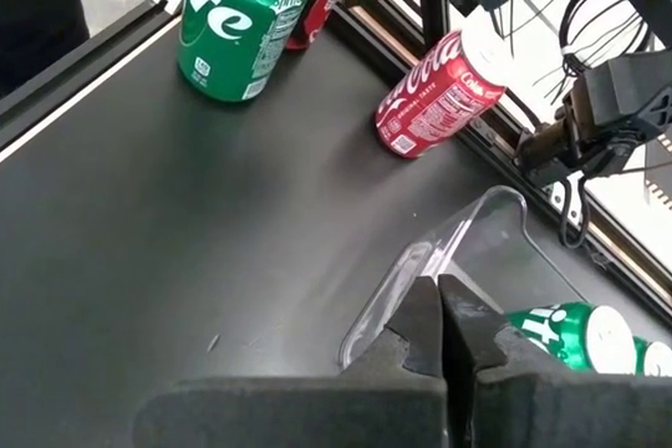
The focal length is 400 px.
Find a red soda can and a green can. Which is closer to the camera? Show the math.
Red soda can: pixel (452, 87), depth ≈ 29.9 cm
Green can: pixel (233, 30), depth ≈ 24.2 cm
Comparison: 24.2 < 29.9
Closer: green can
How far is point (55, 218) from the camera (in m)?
0.23
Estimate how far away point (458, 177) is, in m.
0.43
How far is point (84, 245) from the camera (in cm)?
23.8
